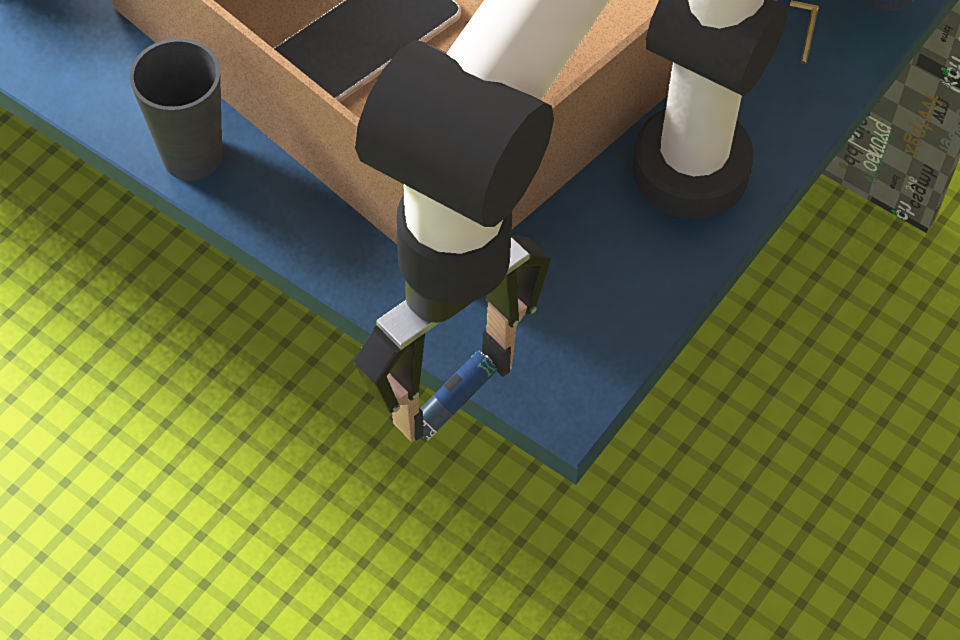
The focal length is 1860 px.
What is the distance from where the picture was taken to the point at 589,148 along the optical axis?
4.886 ft

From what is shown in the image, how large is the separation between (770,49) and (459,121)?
48.4 cm

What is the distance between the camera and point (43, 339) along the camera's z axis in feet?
6.93

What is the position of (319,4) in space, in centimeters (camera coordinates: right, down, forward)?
(-13.7, -27.0, 158.7)

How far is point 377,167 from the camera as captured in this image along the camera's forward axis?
0.97m

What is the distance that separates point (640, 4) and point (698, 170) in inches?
8.20

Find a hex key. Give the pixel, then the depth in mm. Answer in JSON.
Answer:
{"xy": [810, 26], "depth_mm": 1577}

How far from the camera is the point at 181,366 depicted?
6.879 feet

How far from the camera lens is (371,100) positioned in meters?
0.95

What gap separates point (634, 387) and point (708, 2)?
295 mm

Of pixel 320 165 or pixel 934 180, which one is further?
pixel 934 180

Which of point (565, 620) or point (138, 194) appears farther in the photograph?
point (565, 620)

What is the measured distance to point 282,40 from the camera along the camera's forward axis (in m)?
1.57

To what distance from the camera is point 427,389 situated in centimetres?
208.4

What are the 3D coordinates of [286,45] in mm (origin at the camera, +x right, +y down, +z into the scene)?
(-162, -230, 1553)

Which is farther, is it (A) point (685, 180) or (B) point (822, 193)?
(B) point (822, 193)

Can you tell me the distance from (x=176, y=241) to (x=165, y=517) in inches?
14.02

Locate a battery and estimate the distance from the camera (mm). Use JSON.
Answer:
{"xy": [456, 392], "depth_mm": 1188}

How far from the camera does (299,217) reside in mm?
1478
